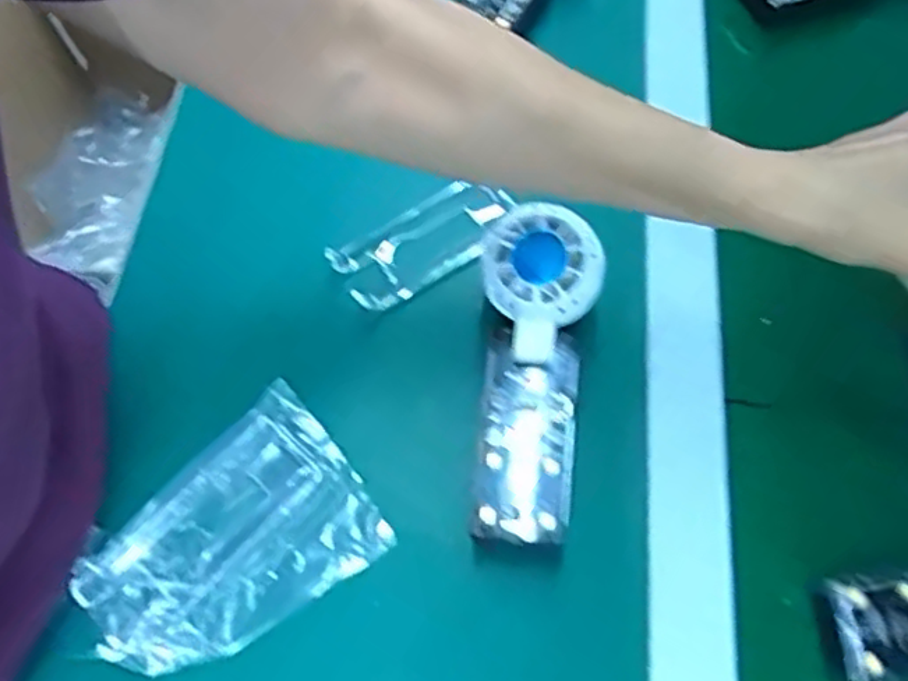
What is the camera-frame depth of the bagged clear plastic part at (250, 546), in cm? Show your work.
Opposite edges: (94, 658), (342, 451)
True size parallel to the image plane ≈ 15.1 cm
Apparent size = √((342 − 94)² + (658 − 451)²) = 323 px
Focal length ≈ 810 px
Depth = focal length × true size / apparent size = 810 × 15.1 / 323 = 37.9 cm
